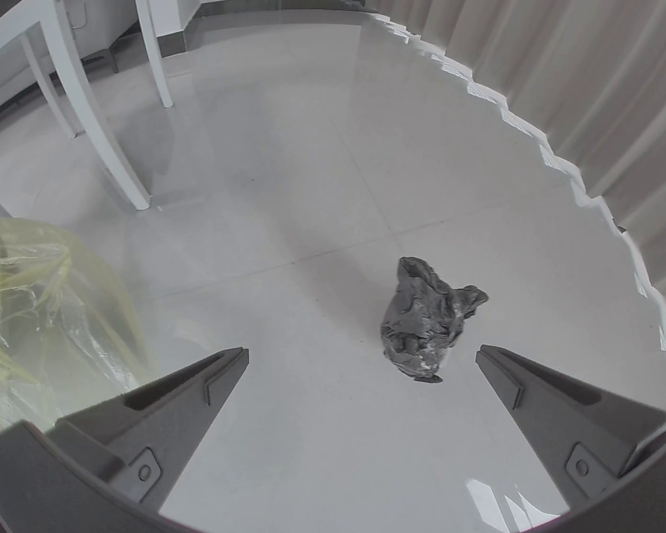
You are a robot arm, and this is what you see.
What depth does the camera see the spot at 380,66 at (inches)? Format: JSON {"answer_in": 28.9}
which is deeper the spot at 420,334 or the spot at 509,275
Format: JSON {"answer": "spot at 509,275"}
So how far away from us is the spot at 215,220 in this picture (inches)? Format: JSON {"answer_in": 15.9}
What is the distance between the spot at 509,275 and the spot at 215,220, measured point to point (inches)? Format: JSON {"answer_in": 21.6}
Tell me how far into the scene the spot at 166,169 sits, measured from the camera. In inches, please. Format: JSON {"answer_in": 17.4}
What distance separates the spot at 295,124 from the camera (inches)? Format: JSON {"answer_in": 20.8}
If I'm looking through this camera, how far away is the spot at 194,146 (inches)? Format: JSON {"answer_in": 18.7}
